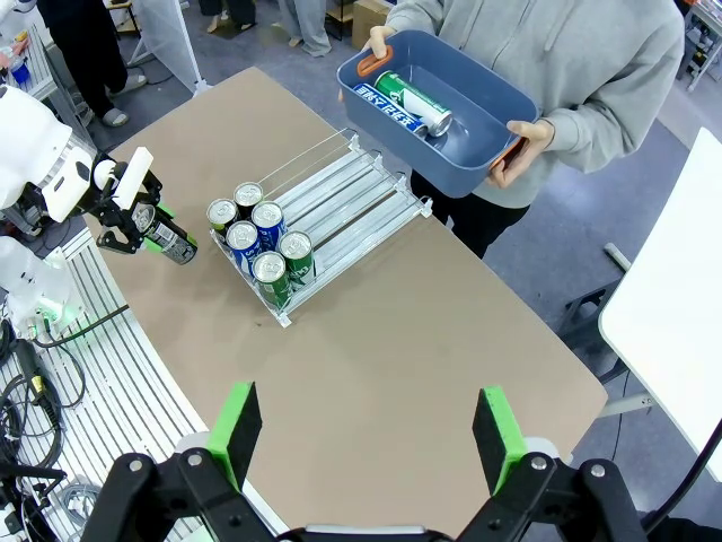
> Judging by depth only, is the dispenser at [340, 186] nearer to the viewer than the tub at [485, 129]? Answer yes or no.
no
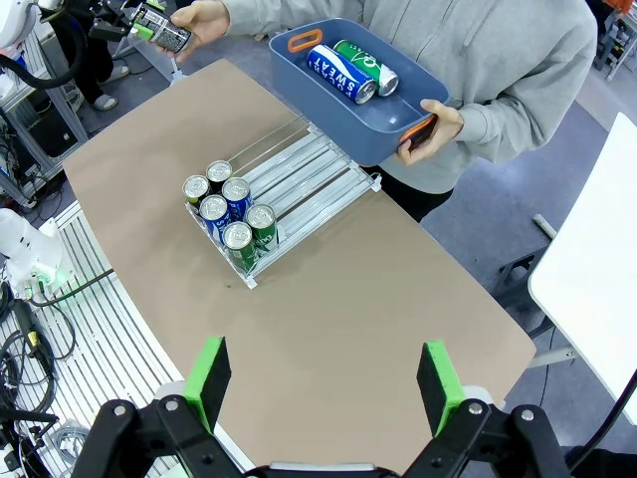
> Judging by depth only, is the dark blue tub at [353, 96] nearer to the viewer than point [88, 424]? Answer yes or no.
yes
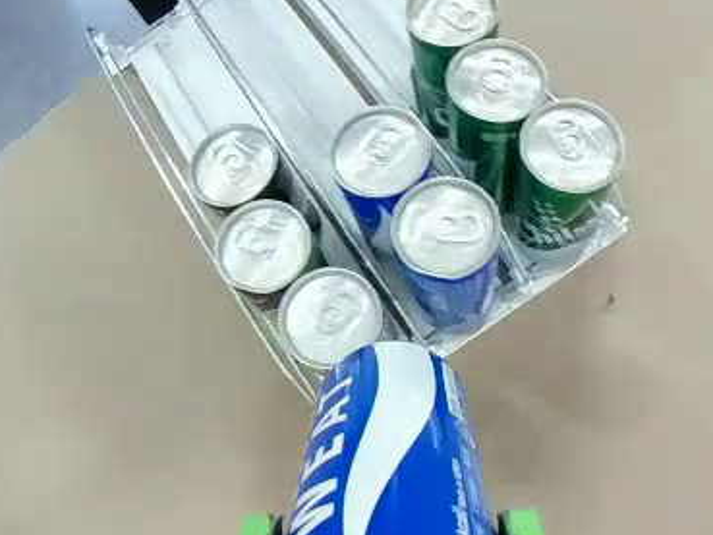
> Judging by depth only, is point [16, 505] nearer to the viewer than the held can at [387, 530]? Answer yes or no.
no
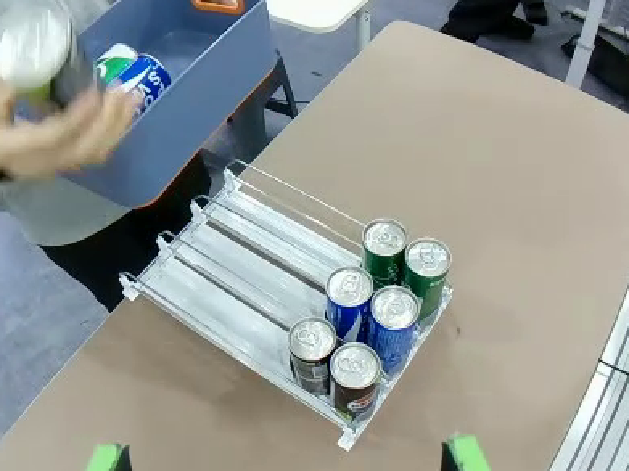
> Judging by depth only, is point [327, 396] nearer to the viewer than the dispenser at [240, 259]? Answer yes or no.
yes
